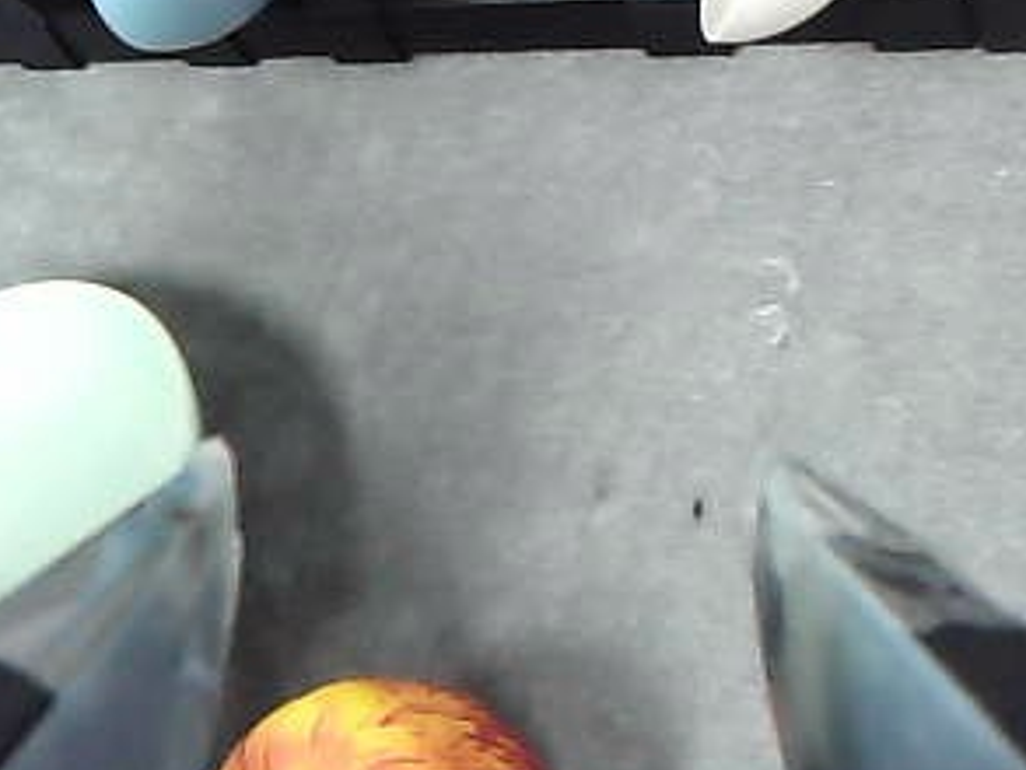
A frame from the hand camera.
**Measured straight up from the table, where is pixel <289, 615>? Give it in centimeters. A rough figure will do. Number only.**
0

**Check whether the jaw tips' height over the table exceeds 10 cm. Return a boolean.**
True.

